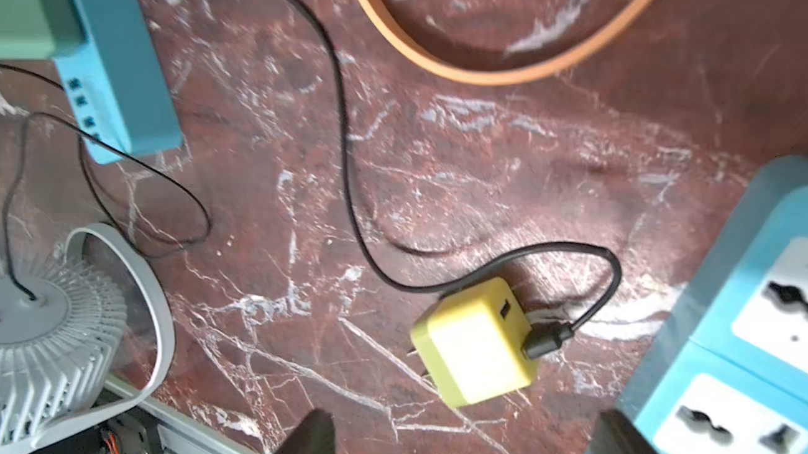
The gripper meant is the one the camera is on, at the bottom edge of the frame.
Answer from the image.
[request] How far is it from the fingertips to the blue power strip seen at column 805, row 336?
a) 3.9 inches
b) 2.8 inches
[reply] a
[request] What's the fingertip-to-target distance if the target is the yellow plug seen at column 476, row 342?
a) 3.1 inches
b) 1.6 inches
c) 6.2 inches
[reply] a
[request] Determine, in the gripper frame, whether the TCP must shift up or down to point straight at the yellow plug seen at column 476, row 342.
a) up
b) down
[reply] b
